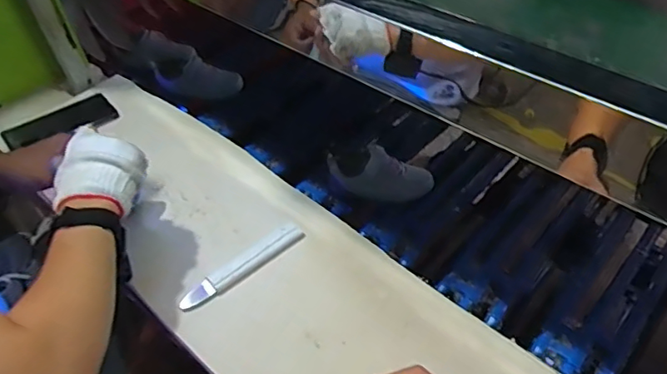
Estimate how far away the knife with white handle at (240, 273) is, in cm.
68.8
